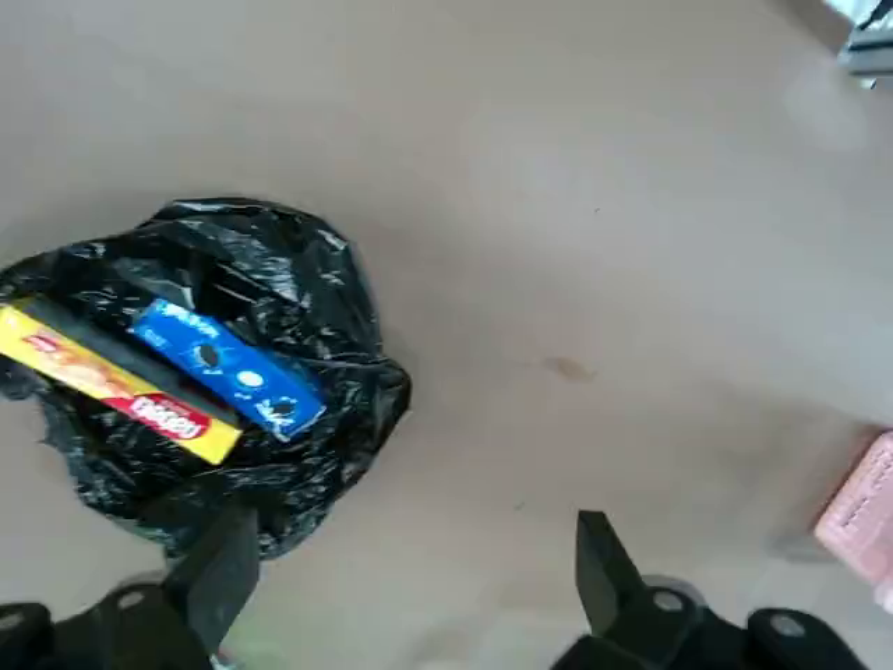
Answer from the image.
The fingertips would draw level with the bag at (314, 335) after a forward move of 311 millimetres.
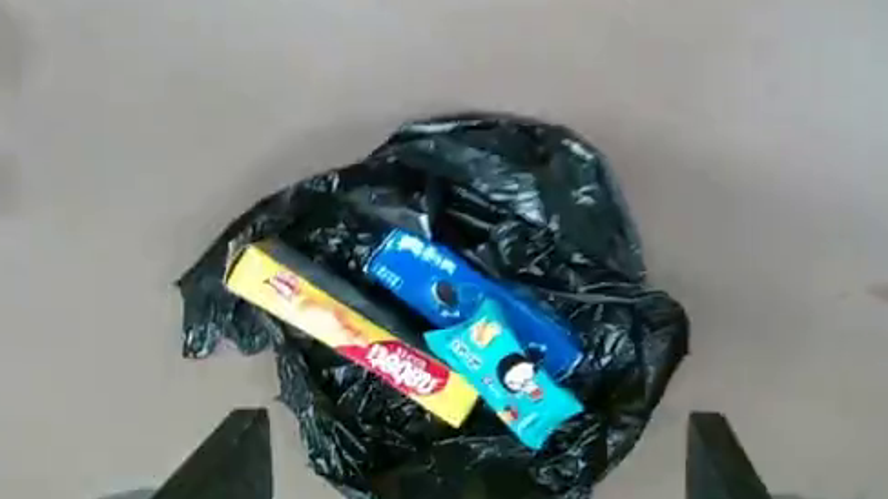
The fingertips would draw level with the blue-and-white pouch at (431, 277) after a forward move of 375 millimetres.
